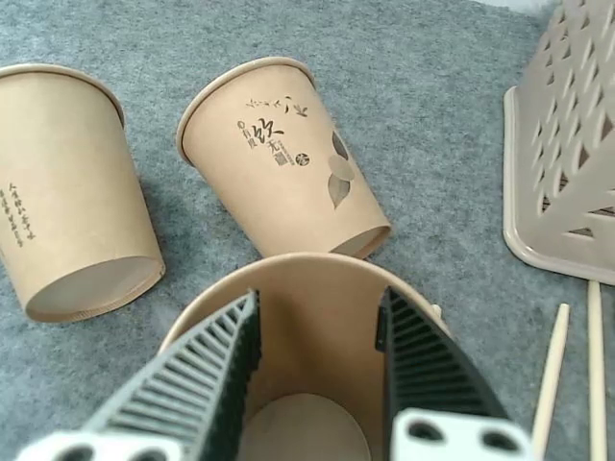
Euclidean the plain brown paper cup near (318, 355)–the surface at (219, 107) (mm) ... 109
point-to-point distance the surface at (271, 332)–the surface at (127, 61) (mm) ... 228
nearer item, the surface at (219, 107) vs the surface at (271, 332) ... surface at (271, 332)
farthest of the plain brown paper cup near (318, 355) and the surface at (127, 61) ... surface at (127, 61)
